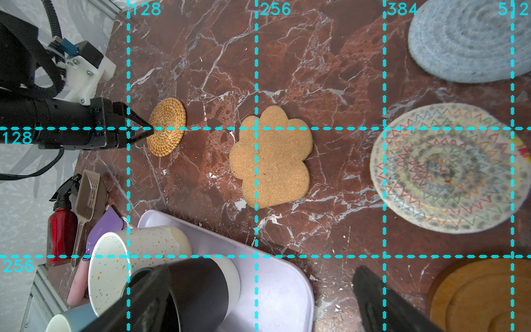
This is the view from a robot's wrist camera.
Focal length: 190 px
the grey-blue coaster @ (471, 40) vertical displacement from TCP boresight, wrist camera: 10.7 cm up
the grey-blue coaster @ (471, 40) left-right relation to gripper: right
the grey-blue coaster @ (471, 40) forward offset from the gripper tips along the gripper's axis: 13.5 cm
